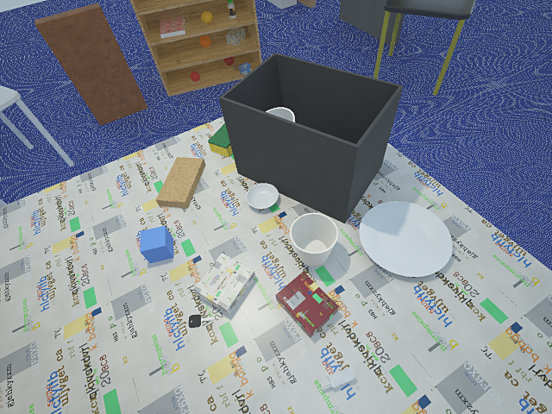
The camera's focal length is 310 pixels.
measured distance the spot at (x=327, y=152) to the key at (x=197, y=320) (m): 0.39
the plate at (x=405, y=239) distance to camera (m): 0.64
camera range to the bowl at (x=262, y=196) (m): 0.74
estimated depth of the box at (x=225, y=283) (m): 0.59
